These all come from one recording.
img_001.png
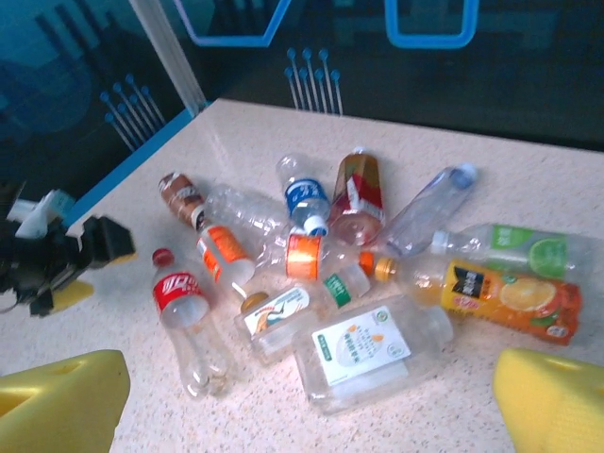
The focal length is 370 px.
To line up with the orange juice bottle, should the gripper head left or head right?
right
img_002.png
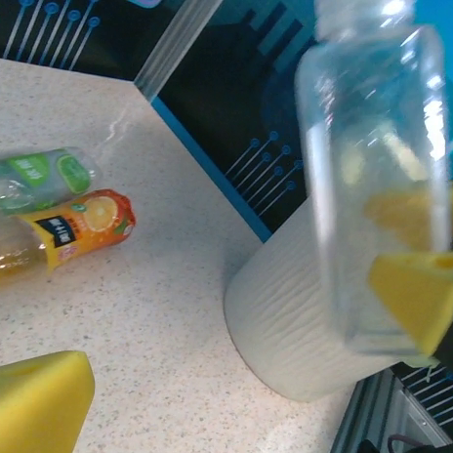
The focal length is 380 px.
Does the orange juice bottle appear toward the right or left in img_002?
left
